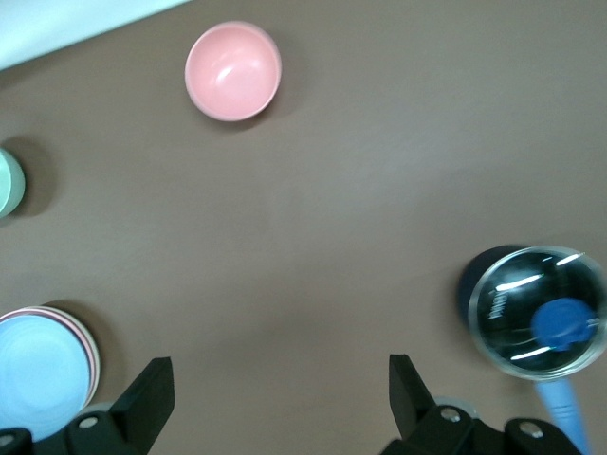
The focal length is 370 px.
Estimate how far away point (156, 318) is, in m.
0.597
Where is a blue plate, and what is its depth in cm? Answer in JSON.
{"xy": [45, 378], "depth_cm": 57.8}
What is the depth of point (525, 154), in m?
0.530
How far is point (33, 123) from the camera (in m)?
0.600
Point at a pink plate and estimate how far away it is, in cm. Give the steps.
Pixel: (232, 65)
Edge pixels: (233, 22), (233, 120)
Size in pixels = 120 − 22 = 98 px
Actual size ≈ 14.3 cm
Distance from the camera = focal length × actual size / size in pixels = 370 × 14.3 / 98 = 54.0 cm
